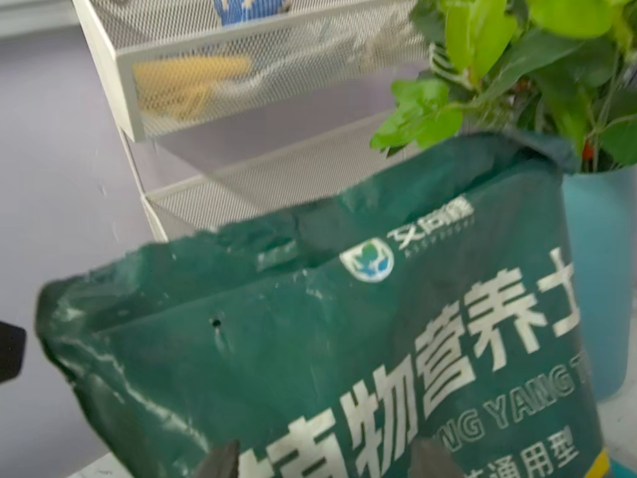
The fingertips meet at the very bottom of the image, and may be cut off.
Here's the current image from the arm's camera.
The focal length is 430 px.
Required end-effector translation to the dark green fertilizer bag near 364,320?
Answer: 12 mm to the right, 2 mm up, 45 mm forward
